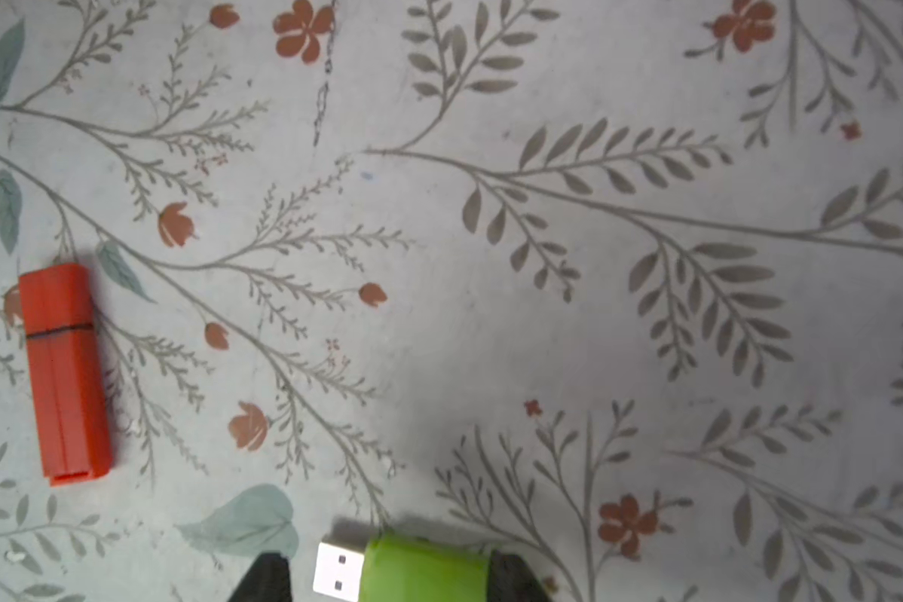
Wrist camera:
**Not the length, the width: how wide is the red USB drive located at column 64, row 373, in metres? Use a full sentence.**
In reality, the red USB drive located at column 64, row 373 is 0.019 metres wide.

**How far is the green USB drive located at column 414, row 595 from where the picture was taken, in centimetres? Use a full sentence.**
The camera is separated from the green USB drive located at column 414, row 595 by 12.1 centimetres.

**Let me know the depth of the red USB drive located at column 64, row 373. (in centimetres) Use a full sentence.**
The range from the camera to the red USB drive located at column 64, row 373 is 13.8 centimetres.

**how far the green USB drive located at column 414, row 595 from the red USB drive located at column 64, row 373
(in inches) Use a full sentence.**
Measured in 3D, the distance from the green USB drive located at column 414, row 595 to the red USB drive located at column 64, row 373 is 4.2 inches.

